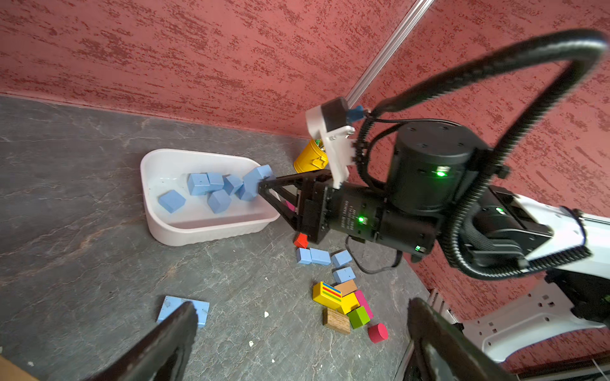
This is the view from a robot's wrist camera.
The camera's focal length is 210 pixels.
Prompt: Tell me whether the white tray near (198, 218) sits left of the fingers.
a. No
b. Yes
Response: b

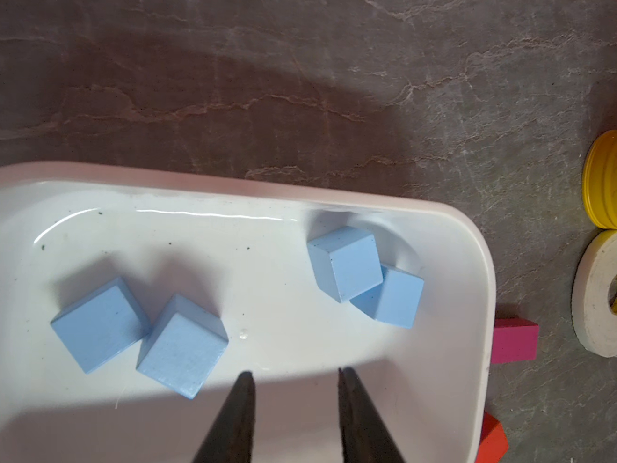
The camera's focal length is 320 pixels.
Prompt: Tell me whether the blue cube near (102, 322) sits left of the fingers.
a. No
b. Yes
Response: b

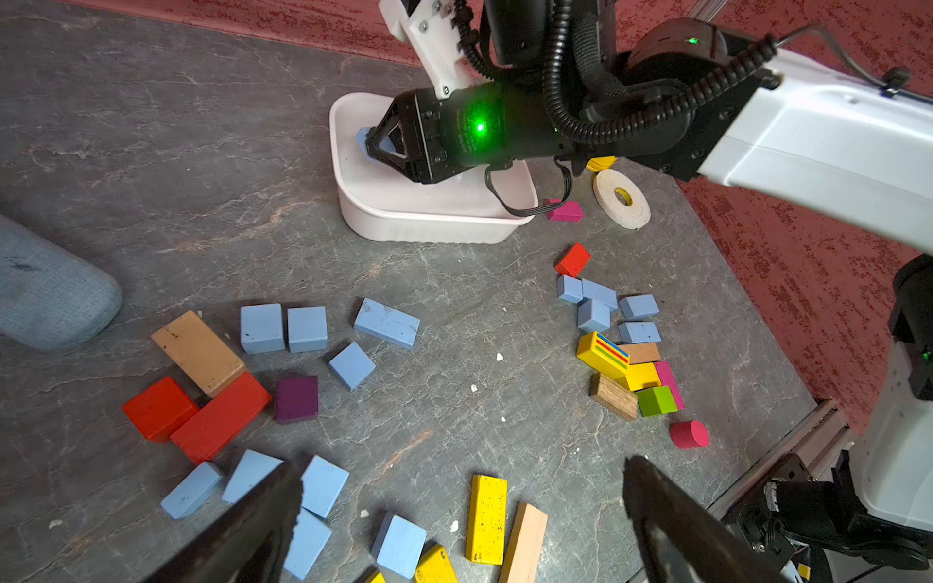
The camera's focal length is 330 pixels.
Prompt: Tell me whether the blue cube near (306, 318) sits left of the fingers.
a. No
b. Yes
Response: b

